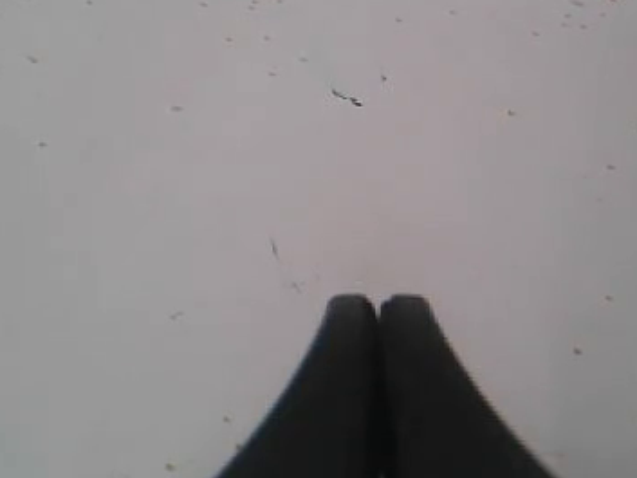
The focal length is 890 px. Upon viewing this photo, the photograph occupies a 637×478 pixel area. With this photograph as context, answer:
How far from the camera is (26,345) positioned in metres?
0.270

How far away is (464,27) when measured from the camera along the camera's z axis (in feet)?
1.099

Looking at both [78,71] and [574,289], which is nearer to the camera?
[574,289]

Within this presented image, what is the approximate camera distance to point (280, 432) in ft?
0.282

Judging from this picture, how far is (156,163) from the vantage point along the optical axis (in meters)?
0.308

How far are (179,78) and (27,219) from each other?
0.076m

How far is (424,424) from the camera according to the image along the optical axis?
0.282 ft

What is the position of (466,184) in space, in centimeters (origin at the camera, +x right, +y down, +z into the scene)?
(4.8, -1.8, 28.9)

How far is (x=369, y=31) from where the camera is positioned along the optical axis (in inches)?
13.35

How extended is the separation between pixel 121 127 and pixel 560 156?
0.506 feet

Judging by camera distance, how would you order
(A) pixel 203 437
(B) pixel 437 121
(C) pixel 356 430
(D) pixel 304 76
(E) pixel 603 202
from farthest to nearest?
(D) pixel 304 76
(B) pixel 437 121
(E) pixel 603 202
(A) pixel 203 437
(C) pixel 356 430

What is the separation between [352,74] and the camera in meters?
0.325

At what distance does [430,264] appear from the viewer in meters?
0.272

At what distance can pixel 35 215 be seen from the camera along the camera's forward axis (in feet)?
0.982

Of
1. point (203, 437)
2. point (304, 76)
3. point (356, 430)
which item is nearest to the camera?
point (356, 430)

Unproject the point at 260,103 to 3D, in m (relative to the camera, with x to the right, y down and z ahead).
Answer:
(-0.021, -0.049, 0.321)

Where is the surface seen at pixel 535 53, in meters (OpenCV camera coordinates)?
(0.081, -0.069, 0.322)

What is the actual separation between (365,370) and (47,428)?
18.0cm

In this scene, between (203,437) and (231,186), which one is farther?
(231,186)

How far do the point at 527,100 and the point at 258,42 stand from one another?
0.107 meters

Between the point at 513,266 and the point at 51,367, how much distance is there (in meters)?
0.137

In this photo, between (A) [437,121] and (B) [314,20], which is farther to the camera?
(B) [314,20]

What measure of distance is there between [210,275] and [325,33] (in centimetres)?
11.6
